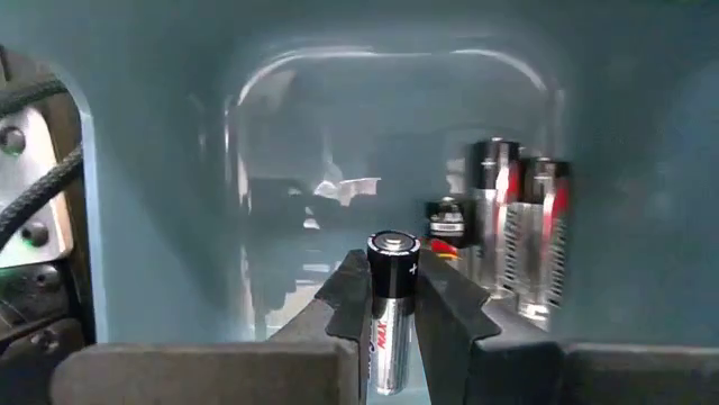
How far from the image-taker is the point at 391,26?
12.5cm

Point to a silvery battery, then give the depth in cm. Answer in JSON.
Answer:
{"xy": [390, 315], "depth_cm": 9.8}

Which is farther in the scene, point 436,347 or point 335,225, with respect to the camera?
point 335,225

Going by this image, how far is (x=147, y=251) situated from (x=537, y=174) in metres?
0.13

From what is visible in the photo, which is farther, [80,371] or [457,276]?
[457,276]

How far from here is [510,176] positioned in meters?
0.12

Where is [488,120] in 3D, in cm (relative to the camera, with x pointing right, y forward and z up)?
(4.3, 12.4, 2.9)

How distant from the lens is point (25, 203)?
4.34 inches

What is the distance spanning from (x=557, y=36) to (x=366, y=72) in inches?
2.53

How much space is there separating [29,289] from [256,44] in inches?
4.53

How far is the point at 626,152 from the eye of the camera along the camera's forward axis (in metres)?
0.12

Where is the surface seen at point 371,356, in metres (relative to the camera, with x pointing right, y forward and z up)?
(0.003, 0.103, -0.043)

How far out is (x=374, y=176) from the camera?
0.432 feet

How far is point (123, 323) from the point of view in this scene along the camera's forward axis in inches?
3.96

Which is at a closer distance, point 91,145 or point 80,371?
point 80,371

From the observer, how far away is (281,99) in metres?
0.13

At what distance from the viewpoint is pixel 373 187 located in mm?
132
